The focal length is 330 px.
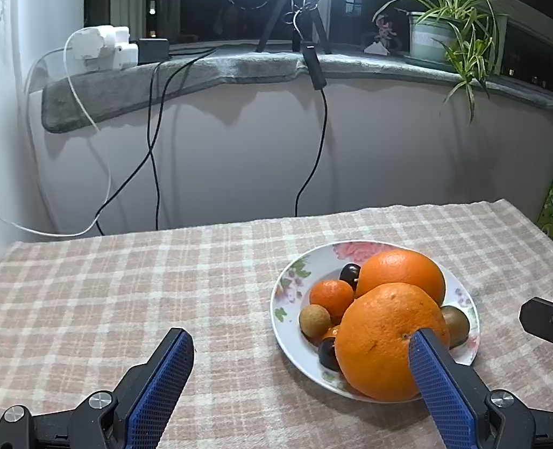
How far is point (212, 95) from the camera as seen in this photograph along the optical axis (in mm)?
472

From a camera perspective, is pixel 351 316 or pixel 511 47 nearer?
pixel 351 316

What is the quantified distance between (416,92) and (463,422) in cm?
56.5

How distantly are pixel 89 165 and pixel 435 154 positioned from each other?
632mm

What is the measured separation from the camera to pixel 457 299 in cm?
26.0

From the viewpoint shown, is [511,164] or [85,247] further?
[511,164]

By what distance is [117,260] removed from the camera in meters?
0.349

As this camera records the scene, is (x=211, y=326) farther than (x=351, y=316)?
Yes

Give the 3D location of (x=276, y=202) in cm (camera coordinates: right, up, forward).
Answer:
(-0.1, 3.8, 59.1)

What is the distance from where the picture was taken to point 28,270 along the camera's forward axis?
0.328 m

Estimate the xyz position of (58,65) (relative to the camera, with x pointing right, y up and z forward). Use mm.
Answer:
(-391, 285, 444)

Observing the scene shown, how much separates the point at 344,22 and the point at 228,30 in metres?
0.428

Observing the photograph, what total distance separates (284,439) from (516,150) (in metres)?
0.755

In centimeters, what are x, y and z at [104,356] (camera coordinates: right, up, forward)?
(-15.1, -11.1, 24.1)

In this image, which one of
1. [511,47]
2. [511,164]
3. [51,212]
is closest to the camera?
[51,212]

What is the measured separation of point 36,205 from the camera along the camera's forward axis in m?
0.475

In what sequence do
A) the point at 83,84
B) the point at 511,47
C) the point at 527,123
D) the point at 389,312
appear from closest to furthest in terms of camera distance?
the point at 389,312
the point at 83,84
the point at 527,123
the point at 511,47

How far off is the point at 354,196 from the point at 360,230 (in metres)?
0.218

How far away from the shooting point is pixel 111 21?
878mm

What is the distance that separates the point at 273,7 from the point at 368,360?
124.5 cm

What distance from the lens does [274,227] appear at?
16.13 inches

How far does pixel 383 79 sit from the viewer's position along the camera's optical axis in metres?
0.492

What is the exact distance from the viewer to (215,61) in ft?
1.443
